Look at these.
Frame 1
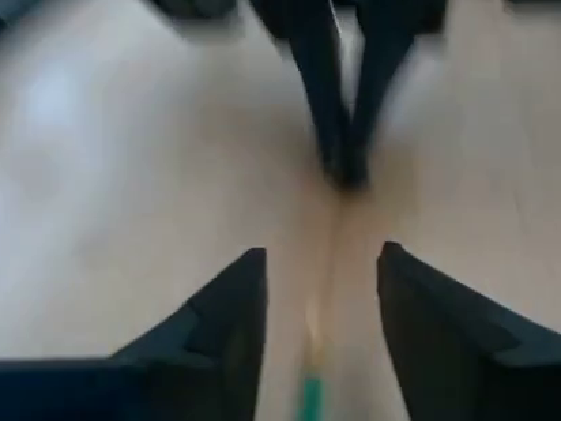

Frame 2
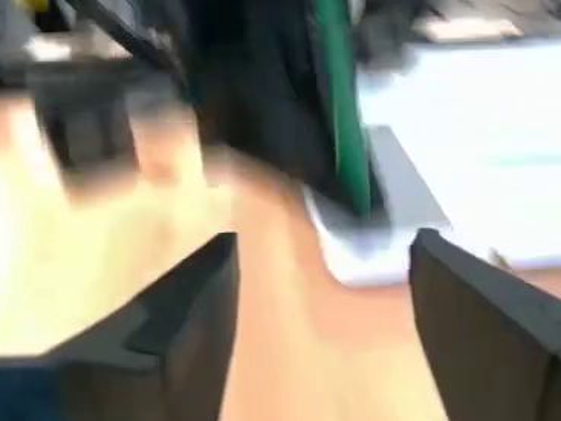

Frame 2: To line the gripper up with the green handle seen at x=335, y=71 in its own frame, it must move three centimetres up.
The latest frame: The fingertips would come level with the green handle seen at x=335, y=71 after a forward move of nine centimetres.
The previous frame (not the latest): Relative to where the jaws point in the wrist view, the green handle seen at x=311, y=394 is four centimetres down.
